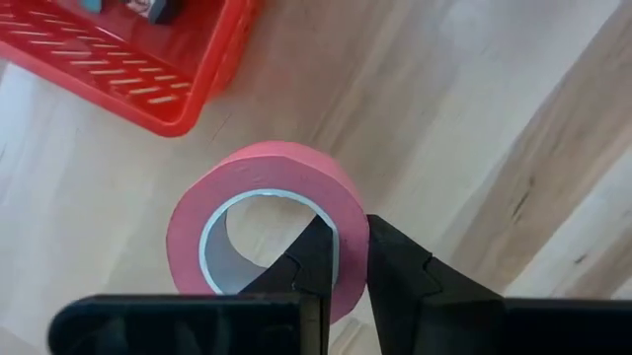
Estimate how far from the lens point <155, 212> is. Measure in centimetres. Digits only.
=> 16.1
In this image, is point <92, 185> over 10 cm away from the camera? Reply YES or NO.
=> YES
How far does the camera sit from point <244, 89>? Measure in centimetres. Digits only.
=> 14.7
